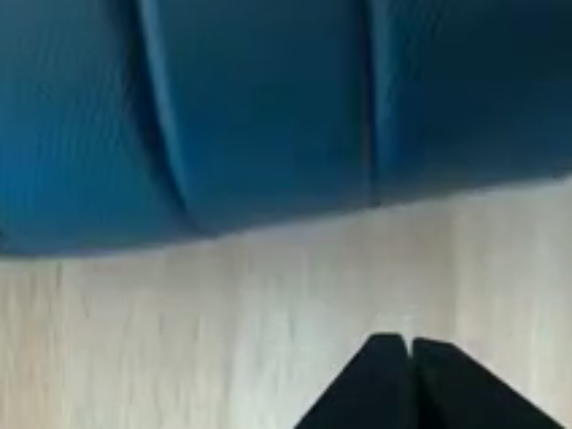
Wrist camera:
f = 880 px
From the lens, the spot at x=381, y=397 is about 8 cm away.
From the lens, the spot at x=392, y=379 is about 9 cm away.
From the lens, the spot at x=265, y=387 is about 31 cm away.
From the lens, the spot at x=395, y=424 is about 8 cm away.
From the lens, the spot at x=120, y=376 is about 30 cm away.
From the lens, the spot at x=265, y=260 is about 30 cm away.
